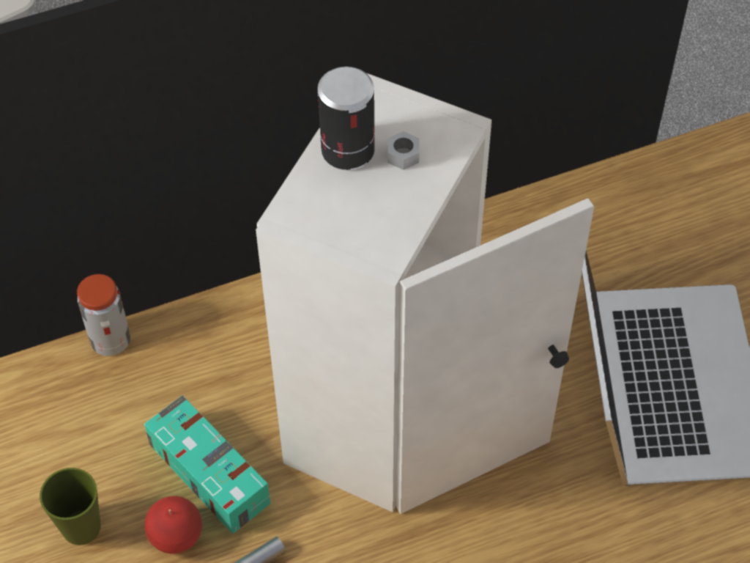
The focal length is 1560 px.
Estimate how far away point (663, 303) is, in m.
2.504
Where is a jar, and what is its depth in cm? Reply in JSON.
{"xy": [103, 314], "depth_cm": 236.5}
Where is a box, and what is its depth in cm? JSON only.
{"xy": [208, 464], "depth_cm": 228.6}
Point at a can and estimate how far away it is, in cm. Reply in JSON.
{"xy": [346, 118], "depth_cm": 181.7}
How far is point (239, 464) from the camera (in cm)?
228.6
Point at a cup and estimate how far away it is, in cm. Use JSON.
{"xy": [71, 501], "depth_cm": 229.3}
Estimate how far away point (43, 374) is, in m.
2.451
